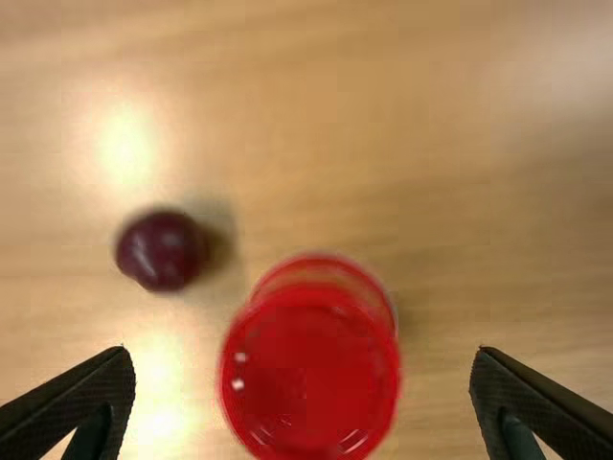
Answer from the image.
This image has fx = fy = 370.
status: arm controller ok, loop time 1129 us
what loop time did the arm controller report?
1129 us
Compare the depth of the point near (160, 249) and the spot at (355, 390). Which is farther?
The point near (160, 249), by depth.
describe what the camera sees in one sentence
A shiny red round-topped object and a small dark red round item sit on a wooden surface, with two black gripper fingers at the lower corners.
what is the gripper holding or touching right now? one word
nothing
Let me know the depth of the point near (311, 368). [inches]
4.7 inches.
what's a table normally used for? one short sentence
It's used to put things on or work at.
